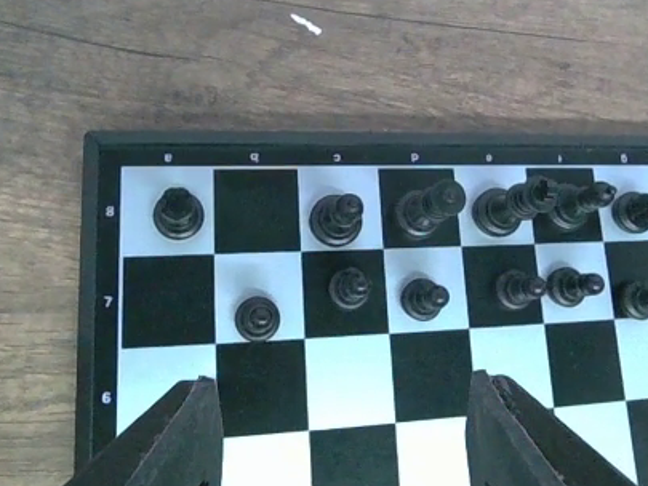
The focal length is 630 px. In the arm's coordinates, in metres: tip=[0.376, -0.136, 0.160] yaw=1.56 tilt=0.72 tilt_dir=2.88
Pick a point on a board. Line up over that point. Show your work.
Board: pixel (344, 464)
Spot straight below the gripper: (267, 379)
Gap right in the image ≈ 0.028 m
Gap up in the image ≈ -0.030 m
Image right, in the arm's axes = (cos(yaw), sin(yaw)) = (cos(1.56), sin(1.56)) = (0.011, 1.000)
Image up, in the arm's axes = (-sin(yaw), cos(yaw)) = (-1.000, 0.011)
Move = gap right × image right + gap up × image up = 0.028 × (0.011, 1.000) + (-0.030) × (-1.000, 0.011) = (0.030, 0.028) m
Target = tip + move = (0.376, -0.136) + (0.030, 0.028) = (0.406, -0.108) m
Distance to move = √(0.030² + 0.028²) = 0.041 m
Lined up before moving (within 0.02 m)? 0.041 ≥ 0.02, so no
